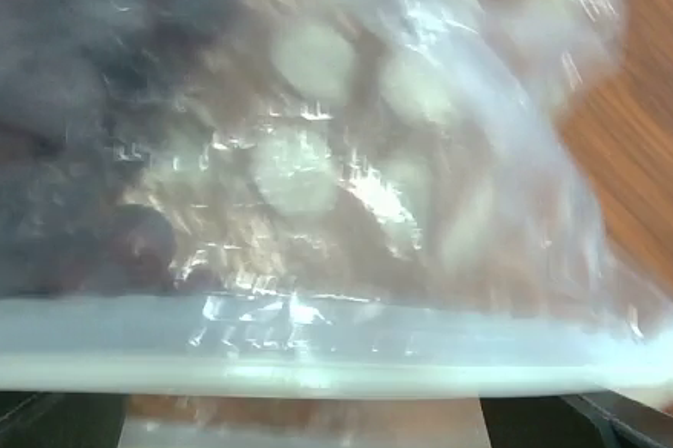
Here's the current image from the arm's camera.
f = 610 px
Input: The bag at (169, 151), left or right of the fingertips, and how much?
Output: I'd say 1.6 in left.
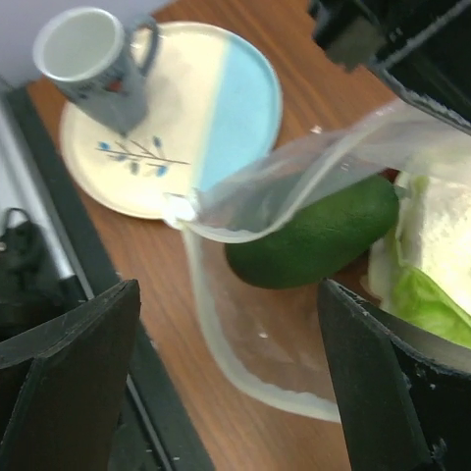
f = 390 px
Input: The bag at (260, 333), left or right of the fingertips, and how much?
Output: I'd say 1.0 in right.
